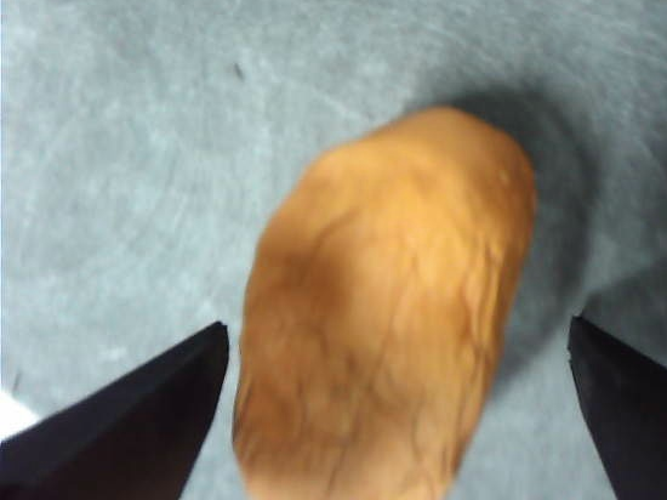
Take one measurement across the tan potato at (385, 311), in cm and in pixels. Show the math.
Physical size ≈ 4.7 cm
Edges: (249, 277), (502, 341)
Apparent size = √((502 - 249)² + (341 - 277)²) = 261 px
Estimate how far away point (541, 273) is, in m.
0.128
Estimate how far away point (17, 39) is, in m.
0.173
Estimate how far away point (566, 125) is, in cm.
12.1
